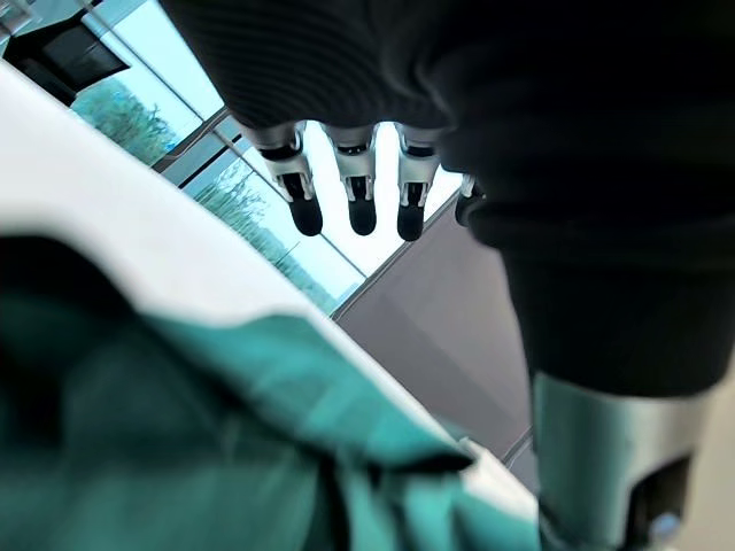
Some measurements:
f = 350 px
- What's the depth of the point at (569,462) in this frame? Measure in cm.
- 6.5 cm
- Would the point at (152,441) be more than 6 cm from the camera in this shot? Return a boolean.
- true
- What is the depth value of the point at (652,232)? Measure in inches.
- 1.8 in
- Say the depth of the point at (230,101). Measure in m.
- 0.081 m
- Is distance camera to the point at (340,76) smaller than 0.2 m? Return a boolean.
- true
